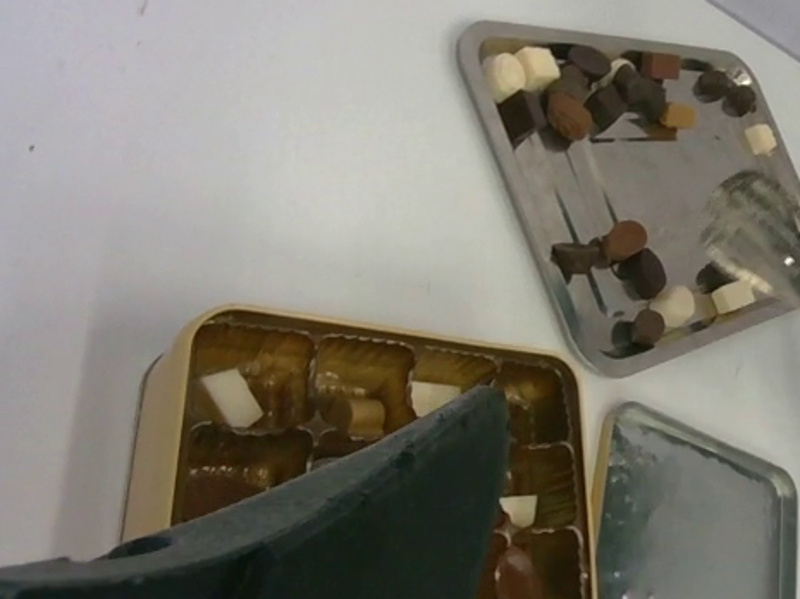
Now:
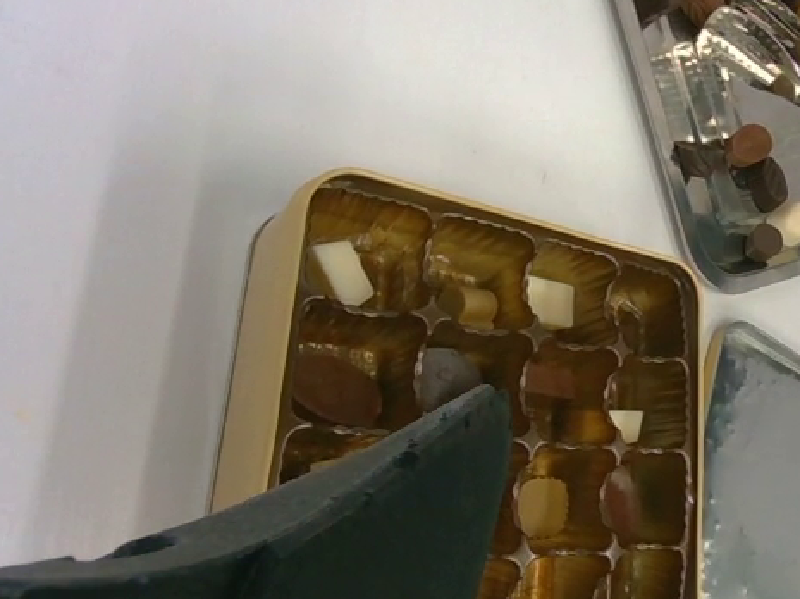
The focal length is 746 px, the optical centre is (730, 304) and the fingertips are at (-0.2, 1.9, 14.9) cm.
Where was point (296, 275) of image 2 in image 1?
[182, 405]
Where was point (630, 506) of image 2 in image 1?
[531, 585]
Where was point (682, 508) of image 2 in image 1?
[577, 582]
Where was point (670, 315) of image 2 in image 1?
[554, 403]
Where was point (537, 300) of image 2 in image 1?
[422, 403]
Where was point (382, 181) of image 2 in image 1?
[264, 313]
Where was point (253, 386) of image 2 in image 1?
[147, 515]
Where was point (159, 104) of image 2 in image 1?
[45, 264]
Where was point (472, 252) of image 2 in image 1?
[359, 366]
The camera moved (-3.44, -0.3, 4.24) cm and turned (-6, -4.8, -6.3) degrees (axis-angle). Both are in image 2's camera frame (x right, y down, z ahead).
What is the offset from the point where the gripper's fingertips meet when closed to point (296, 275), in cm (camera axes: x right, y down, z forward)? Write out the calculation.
Same point in image 1: (182, 405)
Lens distortion: too large to triangulate
Depth by eye ≈ 23.7 cm
Right of the camera ≈ -14.0 cm
Down from the camera ≈ -0.9 cm
From the fingertips = (right, down, depth) - fingertips = (-14.0, -0.9, 23.7) - (-0.2, 1.9, 14.9) = (-13.8, -2.8, 8.8) cm
Between the fingers? no
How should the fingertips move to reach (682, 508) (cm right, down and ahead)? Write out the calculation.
Same point in image 1: (577, 582)
Lens distortion: small
With the camera's turn undone = (577, 582) rotated by (6, 4.8, 6.3) degrees = (621, 479)
Shift in x = 621 - 682 = -61 px
Pixels from centre = 621 - 730 = -109 px
Depth = (focal length · move right - pixels from centre · move ahead) / shift = (746 · (-3.44) - (-109) · 4.24) / (-61) = (-2566.24 - (-462.16)) / (-61) = -2104.08 / (-61) = 34.5 cm
Right of the camera = (x - centre x) · depth / focal length = (682 - 730) · 34.5 / 746 = -2.2 cm
Down from the camera = (y - centre y) · depth / focal length = (508 - 304) · 34.5 / 746 = 9.4 cm
From the fingertips = (right, down, depth) - fingertips = (-2.2, 9.4, 34.5) - (-0.2, 1.9, 14.9) = (-2.0, 7.5, 19.6) cm
Between the fingers? no
